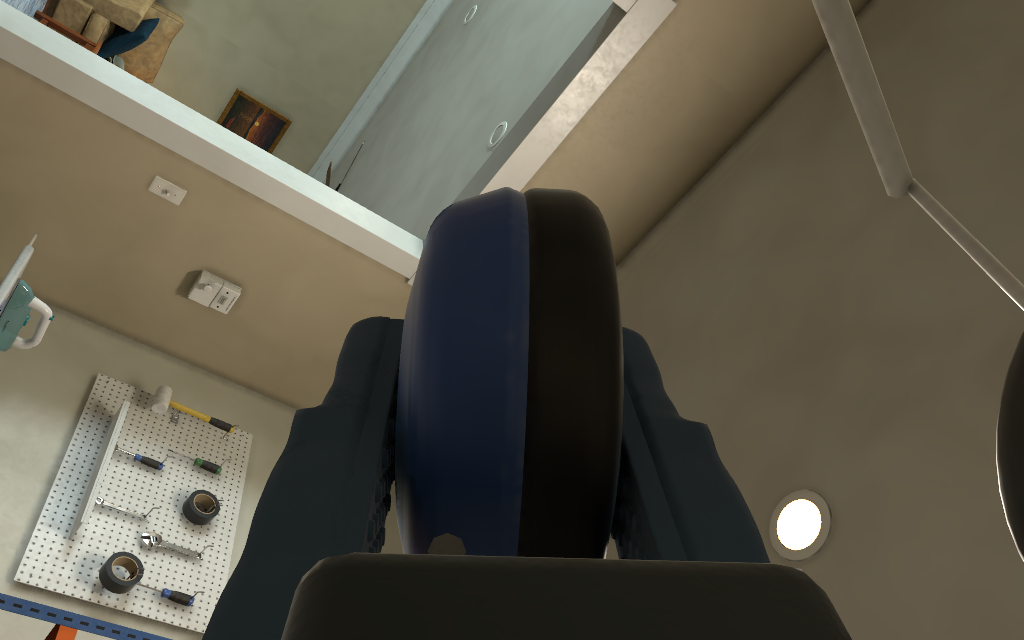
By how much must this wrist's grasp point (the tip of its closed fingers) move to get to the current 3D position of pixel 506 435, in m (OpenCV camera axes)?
(0.002, 0.007, -0.056)

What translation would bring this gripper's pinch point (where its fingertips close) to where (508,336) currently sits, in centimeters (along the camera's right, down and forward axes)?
(0.3, -0.6, -5.4)

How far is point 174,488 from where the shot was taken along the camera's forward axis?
2971 mm

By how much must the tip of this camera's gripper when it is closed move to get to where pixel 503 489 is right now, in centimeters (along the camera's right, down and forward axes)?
(0.2, 1.5, -5.5)

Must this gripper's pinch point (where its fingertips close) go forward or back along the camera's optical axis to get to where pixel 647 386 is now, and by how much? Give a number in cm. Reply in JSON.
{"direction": "back", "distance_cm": 2.6}

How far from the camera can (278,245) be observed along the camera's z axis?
317.9 cm

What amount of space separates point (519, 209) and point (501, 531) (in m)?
0.05

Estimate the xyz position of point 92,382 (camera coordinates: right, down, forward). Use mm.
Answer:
(-1544, 230, 3094)

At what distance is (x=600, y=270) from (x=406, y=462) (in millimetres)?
40

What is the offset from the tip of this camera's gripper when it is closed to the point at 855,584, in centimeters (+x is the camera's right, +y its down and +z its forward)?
(80.4, 60.9, 179.1)

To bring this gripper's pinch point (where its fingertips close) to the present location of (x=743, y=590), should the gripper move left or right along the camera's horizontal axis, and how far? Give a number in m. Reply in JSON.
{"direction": "right", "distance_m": 0.016}

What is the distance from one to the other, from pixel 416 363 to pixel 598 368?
26 mm

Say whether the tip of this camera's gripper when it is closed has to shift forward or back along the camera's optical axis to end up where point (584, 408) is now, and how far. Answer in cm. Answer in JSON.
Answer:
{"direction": "back", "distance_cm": 5.5}

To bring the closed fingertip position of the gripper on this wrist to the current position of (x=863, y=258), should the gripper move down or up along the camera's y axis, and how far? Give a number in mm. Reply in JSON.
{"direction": "up", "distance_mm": 182}

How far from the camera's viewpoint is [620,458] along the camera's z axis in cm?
12.7

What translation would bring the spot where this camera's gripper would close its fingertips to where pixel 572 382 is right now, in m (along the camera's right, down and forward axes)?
(0.011, 0.000, -0.055)

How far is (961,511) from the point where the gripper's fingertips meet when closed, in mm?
1979

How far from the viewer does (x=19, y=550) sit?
2.50 meters

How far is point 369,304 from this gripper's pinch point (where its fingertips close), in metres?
3.28

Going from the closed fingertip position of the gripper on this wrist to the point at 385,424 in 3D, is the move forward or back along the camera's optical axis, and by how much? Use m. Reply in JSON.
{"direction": "back", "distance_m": 0.042}
